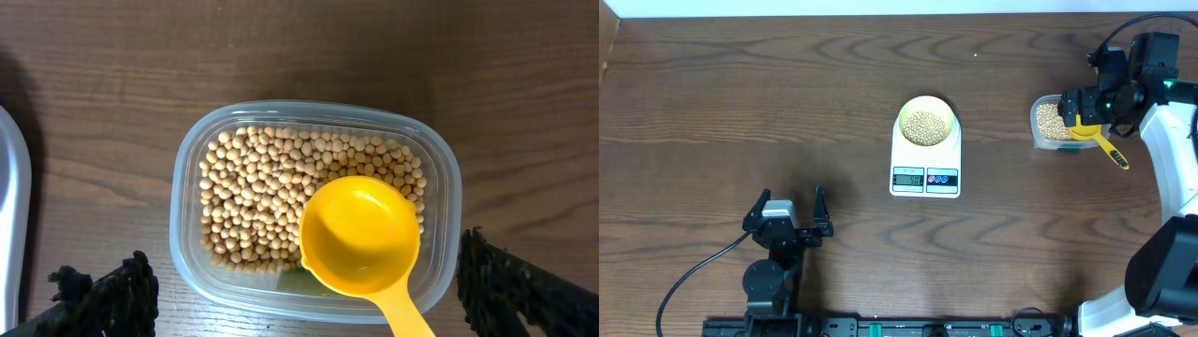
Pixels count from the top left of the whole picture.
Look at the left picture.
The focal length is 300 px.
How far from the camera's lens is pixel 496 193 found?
0.765ft

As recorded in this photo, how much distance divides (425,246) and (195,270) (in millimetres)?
133

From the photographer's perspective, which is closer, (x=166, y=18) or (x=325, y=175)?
(x=325, y=175)

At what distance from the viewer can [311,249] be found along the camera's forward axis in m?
0.173

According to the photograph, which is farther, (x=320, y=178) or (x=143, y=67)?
(x=143, y=67)

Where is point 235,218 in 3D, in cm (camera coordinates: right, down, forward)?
(-3.9, 3.3, 19.4)

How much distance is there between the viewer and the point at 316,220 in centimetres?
17.5

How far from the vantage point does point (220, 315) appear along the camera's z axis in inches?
9.60

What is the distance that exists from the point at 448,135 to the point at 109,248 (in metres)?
0.288

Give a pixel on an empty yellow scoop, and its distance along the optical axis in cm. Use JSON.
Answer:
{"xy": [361, 237], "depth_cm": 17.6}

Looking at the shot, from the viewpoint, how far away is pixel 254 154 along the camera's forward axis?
0.618ft

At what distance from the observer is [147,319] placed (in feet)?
0.303

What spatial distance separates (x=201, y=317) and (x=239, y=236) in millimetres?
102

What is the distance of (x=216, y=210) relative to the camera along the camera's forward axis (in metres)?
0.188

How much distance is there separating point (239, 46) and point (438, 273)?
0.214 m

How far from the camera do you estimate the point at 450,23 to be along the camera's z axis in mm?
237

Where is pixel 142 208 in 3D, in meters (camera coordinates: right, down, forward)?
(-0.126, 0.034, 0.248)

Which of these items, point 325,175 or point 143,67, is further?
point 143,67
